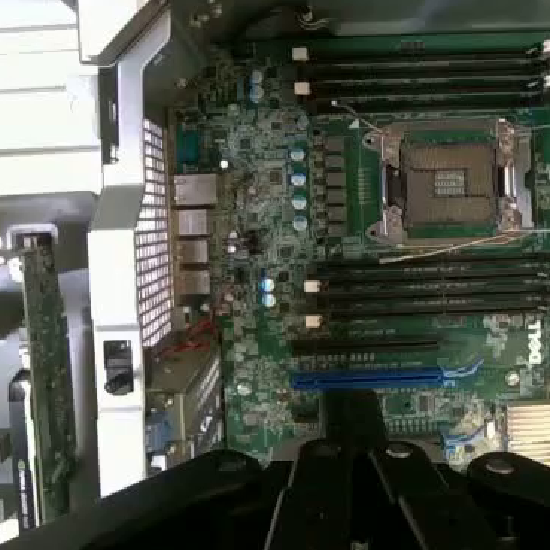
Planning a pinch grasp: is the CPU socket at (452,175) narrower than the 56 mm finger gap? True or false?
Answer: False.
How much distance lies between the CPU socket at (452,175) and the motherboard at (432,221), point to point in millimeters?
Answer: Approximately 30 mm.
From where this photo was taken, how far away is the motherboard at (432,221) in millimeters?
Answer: Approximately 357 mm.
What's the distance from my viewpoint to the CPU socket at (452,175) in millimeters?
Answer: Approximately 357 mm.
